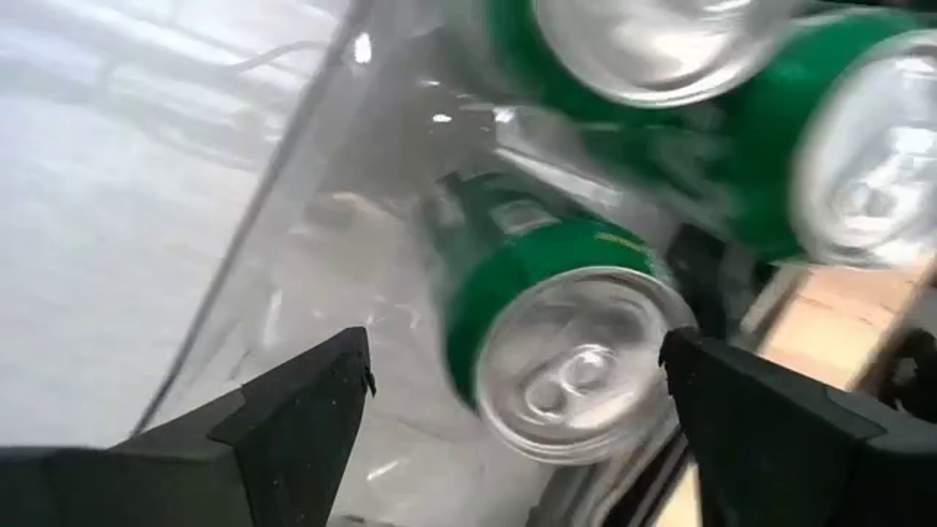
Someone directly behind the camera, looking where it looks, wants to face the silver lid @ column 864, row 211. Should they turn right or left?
right

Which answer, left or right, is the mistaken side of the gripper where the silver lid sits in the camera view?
left

